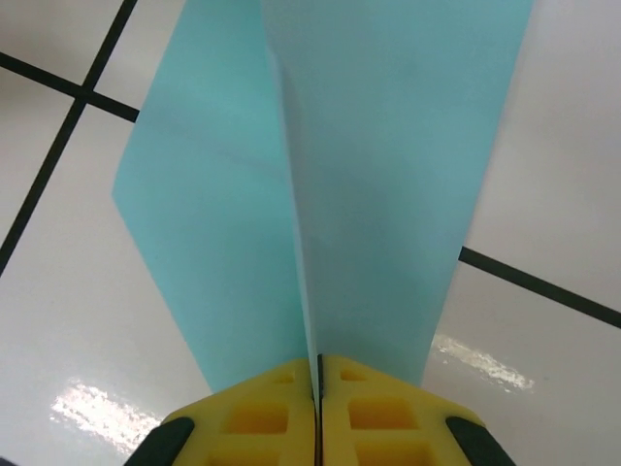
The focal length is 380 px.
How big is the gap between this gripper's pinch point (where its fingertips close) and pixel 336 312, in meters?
0.018

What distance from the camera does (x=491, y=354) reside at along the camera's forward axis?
0.326 ft

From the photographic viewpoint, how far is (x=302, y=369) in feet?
0.269

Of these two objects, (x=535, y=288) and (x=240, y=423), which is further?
(x=535, y=288)

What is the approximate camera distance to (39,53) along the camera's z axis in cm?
11.2

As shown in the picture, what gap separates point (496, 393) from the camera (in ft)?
0.323

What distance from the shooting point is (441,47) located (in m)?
0.107

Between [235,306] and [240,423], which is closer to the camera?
[240,423]

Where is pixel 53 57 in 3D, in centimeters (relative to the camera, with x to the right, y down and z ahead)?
(-7.5, -5.3, 11.1)

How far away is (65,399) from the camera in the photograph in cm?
10.2

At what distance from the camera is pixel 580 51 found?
0.347 ft

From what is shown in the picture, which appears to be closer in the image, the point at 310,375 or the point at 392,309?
the point at 310,375

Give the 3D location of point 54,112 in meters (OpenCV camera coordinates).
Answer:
(-0.074, -0.036, 0.110)

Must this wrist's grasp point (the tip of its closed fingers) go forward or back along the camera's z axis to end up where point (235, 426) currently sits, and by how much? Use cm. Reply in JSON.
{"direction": "back", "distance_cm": 2.7}

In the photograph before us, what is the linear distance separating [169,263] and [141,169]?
0.028 meters

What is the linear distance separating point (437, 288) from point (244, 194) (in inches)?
2.28

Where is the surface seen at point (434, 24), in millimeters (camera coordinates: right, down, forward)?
(35, -60, 108)

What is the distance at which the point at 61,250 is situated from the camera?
106 millimetres

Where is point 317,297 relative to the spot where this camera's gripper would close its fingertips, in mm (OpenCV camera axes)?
(0, -18, 9)

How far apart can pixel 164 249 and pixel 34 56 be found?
0.070 meters

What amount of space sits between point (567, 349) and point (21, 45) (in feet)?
0.574

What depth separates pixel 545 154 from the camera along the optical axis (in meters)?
0.104

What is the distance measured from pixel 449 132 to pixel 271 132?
49 mm

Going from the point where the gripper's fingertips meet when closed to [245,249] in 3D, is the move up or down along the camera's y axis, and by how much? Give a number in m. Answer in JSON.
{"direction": "up", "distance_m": 0.031}
